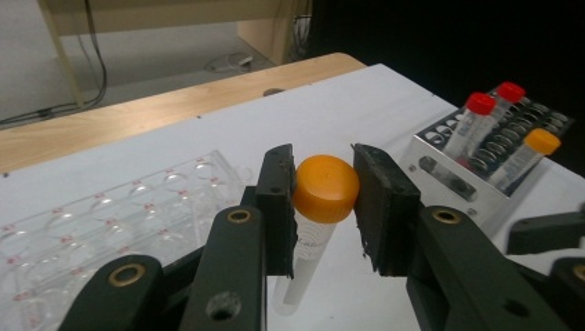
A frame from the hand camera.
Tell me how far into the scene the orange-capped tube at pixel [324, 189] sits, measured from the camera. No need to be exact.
About 9 centimetres
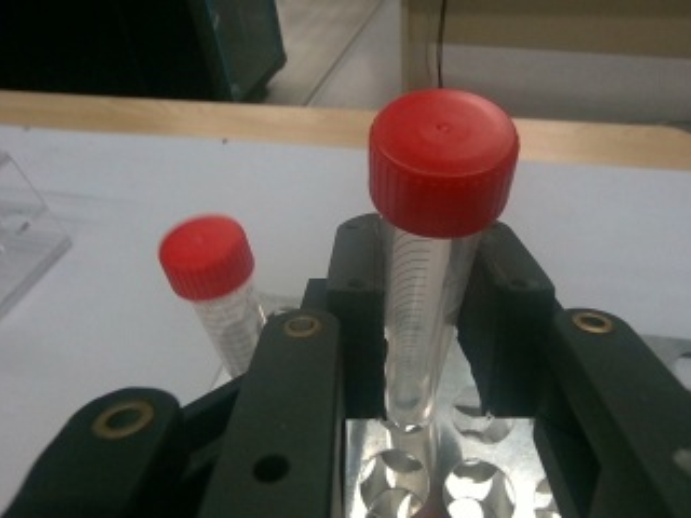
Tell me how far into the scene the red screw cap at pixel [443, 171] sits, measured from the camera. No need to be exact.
About 6 centimetres
